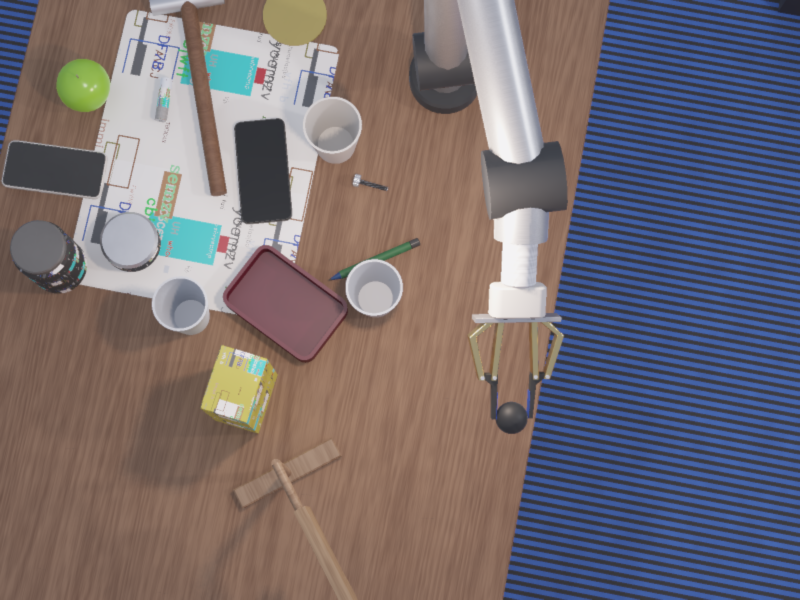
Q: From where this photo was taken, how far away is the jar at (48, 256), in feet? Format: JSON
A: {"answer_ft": 6.8}
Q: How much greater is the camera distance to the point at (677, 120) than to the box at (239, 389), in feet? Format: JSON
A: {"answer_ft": 3.6}
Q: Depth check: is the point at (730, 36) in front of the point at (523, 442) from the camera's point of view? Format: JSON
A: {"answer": false}
